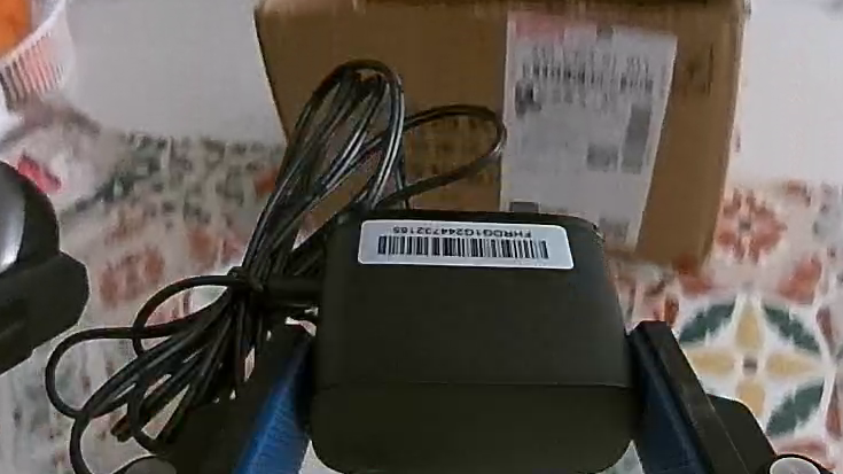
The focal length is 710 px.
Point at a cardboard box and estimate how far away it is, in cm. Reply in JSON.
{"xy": [570, 16], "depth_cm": 29.3}
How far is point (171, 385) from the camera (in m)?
0.124
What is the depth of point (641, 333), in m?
0.111
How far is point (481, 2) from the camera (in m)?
0.463
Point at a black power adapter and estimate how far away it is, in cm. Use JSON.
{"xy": [468, 352], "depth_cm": 10.4}
